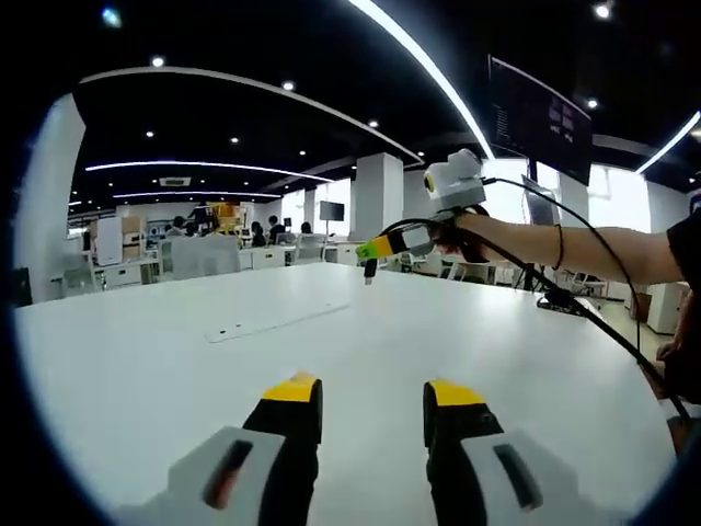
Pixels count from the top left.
Looking at pixel (323, 215) and pixel (244, 398), the one further back is pixel (323, 215).
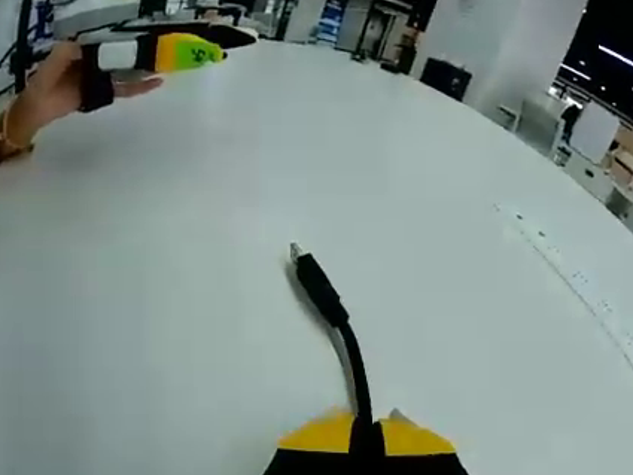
Looking at pixel (373, 30) and pixel (548, 197), the one further back is pixel (373, 30).
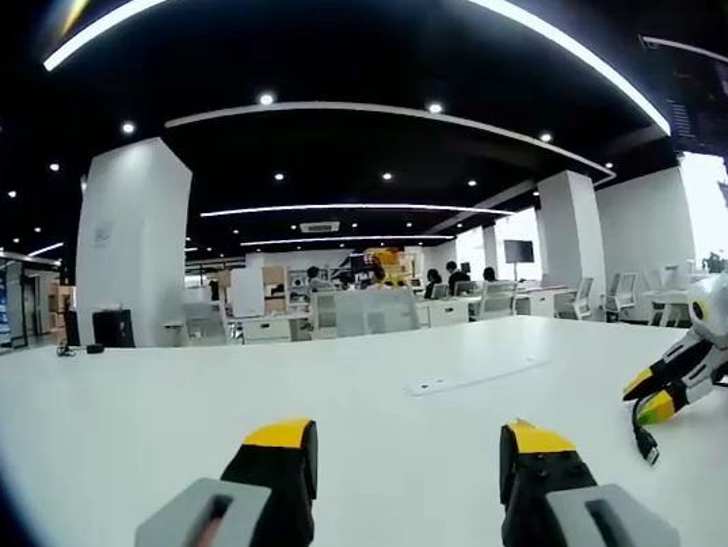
Looking at pixel (492, 261) and pixel (392, 303), the one further back is pixel (492, 261).
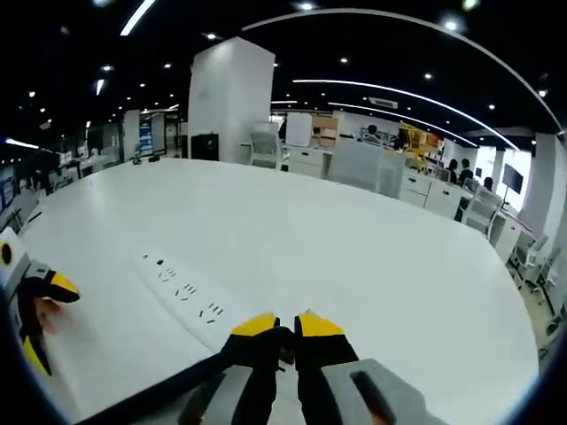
Looking at pixel (180, 186) and pixel (205, 320), the one further back is pixel (180, 186).
